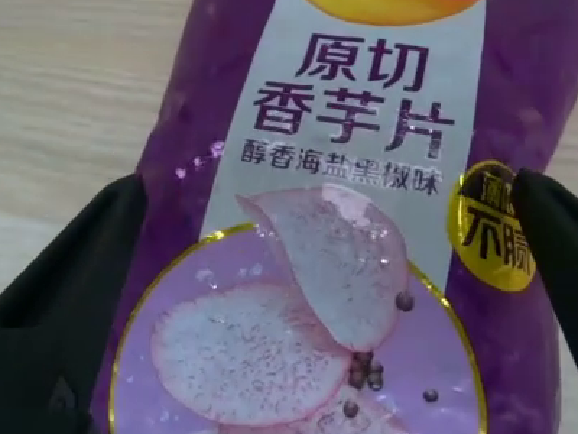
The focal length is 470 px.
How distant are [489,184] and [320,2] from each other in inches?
3.12

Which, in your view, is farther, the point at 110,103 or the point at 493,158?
the point at 110,103

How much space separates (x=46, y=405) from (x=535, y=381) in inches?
4.49

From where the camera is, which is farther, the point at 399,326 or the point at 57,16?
the point at 57,16

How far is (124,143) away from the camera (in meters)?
0.210

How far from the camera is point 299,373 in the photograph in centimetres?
11.8

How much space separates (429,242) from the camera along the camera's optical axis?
121 mm

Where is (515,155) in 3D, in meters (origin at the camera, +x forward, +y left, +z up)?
(0.133, -0.064, 0.017)

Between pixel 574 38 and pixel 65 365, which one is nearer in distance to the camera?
pixel 65 365

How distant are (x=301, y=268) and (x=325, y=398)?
0.106ft

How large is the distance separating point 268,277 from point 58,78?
167mm

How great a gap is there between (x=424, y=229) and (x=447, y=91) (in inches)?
1.69

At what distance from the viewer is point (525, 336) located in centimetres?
12.3

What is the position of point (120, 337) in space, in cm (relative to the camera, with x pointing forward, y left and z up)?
(12.8, 4.5, -3.2)

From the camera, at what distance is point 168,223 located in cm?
13.2

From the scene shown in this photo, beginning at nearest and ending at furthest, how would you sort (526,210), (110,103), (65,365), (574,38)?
(65,365), (526,210), (574,38), (110,103)

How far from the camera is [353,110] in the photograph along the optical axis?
5.20 inches

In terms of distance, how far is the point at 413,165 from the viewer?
12.6 centimetres

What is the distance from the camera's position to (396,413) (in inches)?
4.55

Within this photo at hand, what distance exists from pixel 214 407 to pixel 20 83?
18.9 centimetres

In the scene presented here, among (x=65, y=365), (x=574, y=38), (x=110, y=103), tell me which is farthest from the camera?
(x=110, y=103)

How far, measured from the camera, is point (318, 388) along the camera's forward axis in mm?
117

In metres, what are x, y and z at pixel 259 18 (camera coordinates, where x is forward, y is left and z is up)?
(0.151, 0.010, 0.064)
